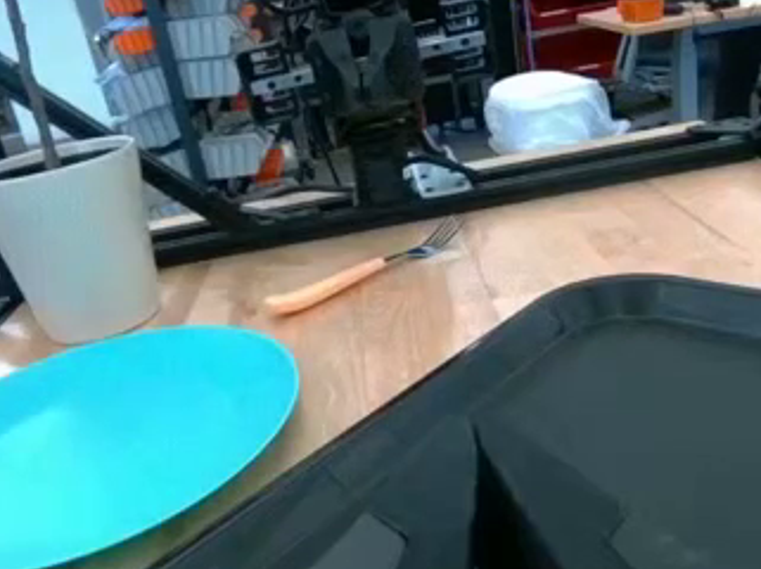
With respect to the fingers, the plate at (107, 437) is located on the left.
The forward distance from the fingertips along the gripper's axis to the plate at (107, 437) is 12 in.
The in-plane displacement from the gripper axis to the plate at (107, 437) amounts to 7 in left and 7 in down.
